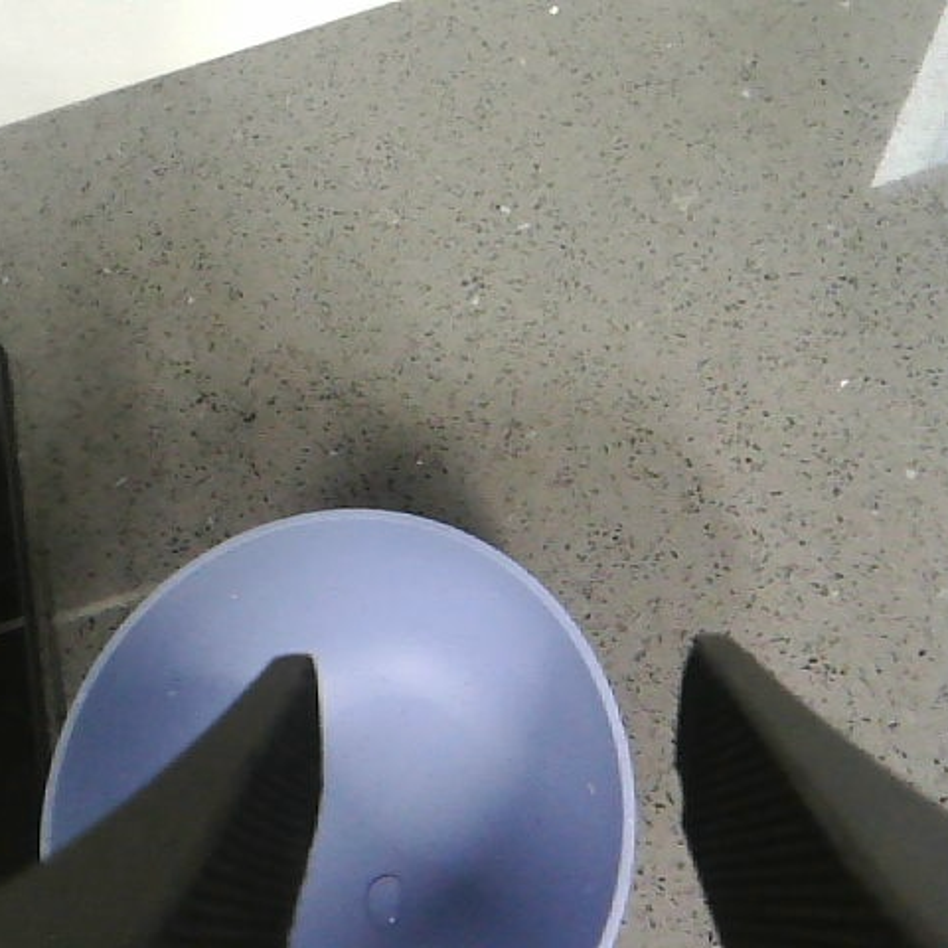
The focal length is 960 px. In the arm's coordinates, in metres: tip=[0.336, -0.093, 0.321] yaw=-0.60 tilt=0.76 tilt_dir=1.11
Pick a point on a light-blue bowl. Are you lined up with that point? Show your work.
Light-blue bowl: at (476, 828)
Spot straight below the gripper: (591, 789)
Gap right in the image ≈ -0.039 m
Gap up in the image ≈ -0.007 m
Image right, in the arm's axes = (cos(yaw), sin(yaw)) = (cos(-0.60), sin(-0.60)) = (0.825, -0.565)
Image up, in the arm's axes = (-sin(yaw), cos(yaw)) = (0.565, 0.825)
Move = gap right * image right + gap up * image up = -0.039 * (0.825, -0.565) + (-0.007) * (0.565, 0.825) = (-0.036, 0.016) m
New position = tip + move = (0.336, -0.093) + (-0.036, 0.016) = (0.300, -0.077) m
Length of the move = sqrt((-0.036)^2 + 0.016^2) = 0.039 m
Lined up (within 0.02 m)? 0.039 >= 0.02, so no
